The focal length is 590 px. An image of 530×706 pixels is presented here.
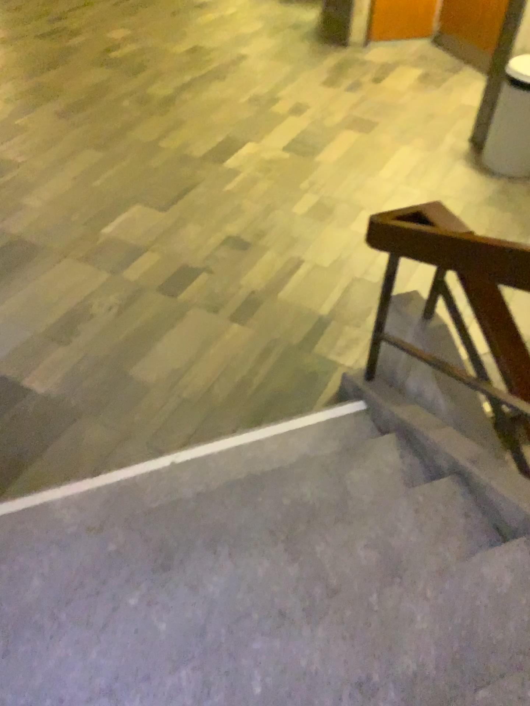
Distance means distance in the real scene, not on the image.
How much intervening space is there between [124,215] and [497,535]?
312 cm

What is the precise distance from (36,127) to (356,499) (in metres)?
4.40

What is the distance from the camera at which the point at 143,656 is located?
157 cm

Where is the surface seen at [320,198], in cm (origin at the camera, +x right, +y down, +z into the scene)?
(40, -106, 421)

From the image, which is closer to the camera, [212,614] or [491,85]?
[212,614]

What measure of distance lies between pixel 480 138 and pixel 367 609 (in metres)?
3.99

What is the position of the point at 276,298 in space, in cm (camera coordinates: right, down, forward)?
(7, -28, 340)

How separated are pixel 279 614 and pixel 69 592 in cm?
66

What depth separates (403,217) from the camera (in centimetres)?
224

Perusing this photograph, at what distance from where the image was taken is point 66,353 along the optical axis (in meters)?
3.04

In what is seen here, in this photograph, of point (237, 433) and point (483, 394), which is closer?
point (483, 394)

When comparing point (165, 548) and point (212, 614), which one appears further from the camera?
point (165, 548)

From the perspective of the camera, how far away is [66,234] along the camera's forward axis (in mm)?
3826

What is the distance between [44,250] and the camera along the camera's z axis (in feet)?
12.1

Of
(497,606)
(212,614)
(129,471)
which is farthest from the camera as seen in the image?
(129,471)

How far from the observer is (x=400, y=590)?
161 centimetres

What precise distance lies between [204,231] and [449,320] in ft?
6.68

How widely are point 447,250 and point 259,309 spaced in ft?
5.33

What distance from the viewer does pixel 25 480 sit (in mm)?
2477

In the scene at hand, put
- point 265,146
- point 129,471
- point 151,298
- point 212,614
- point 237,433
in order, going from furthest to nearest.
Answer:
point 265,146, point 151,298, point 237,433, point 129,471, point 212,614

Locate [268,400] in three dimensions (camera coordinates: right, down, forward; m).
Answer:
(0.02, 0.26, 2.83)

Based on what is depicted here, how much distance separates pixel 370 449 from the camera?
2389 millimetres

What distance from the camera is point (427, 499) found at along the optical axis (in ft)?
6.66
